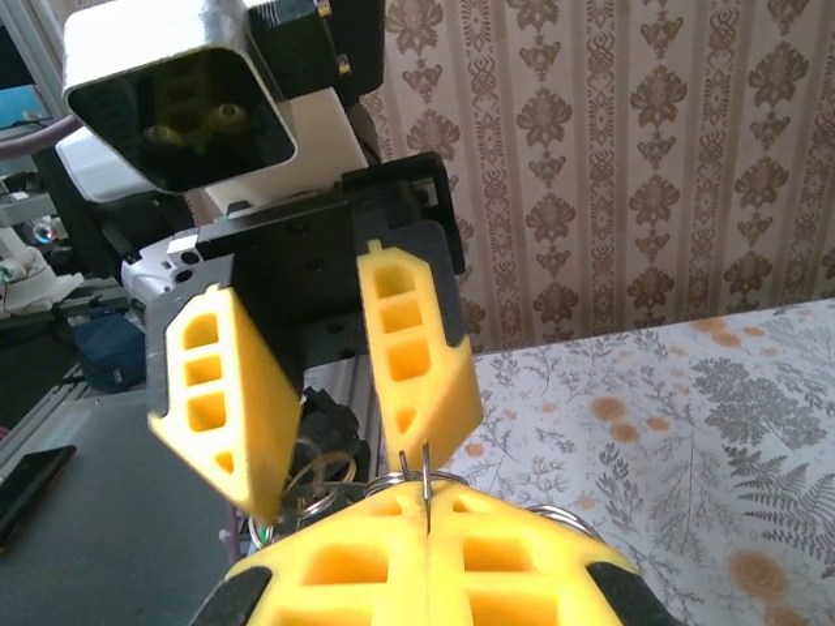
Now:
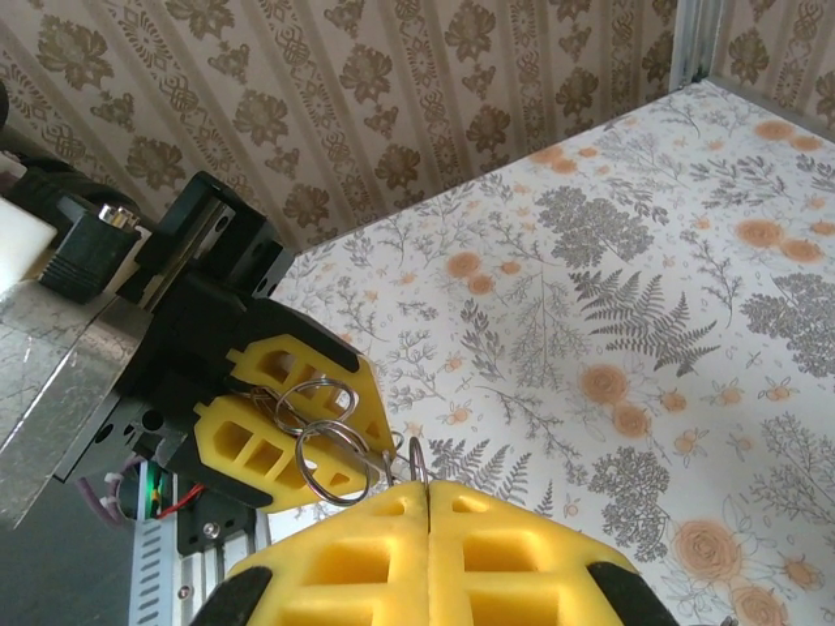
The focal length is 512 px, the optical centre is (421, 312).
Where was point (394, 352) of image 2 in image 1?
[525, 475]
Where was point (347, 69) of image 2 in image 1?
[535, 211]
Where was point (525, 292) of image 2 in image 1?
[671, 452]
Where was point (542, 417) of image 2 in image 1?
[678, 589]
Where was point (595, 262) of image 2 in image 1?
[754, 441]
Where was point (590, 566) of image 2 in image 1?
on the gripper
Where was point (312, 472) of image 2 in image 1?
hidden
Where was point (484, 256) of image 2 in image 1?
[631, 405]
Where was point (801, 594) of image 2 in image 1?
out of view
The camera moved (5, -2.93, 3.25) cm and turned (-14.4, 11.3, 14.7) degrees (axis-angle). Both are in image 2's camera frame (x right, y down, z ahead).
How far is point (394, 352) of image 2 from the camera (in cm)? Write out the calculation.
Match in image 1: (525, 475)
Lens distortion: small
Without the rotation = (525, 475) rotated by (14.4, -11.3, -14.7) degrees = (441, 323)
Parallax in x = 441 - 394 = 47 px
Pixels from centre = 441 - 421 = 20 px
Depth = (focal length · move right - pixels from centre · move ahead) / parallax = (512 · 5 - 20 · 3.25) / 47 = (2560 - 65) / 47 = 2495 / 47 = 53.1 cm
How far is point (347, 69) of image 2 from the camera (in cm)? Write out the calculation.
Match in image 1: (535, 211)
Lens distortion: small
Without the rotation = (535, 211) rotated by (14.4, -11.3, -14.7) degrees = (390, 57)
Parallax in x = 390 - 347 = 43 px
Pixels from centre = 390 - 421 = -31 px
Depth = (focal length · move right - pixels from centre · move ahead) / parallax = (512 · 5 - (-31) · 3.25) / 43 = (2560 - (-100.75)) / 43 = 2660.75 / 43 = 61.9 cm
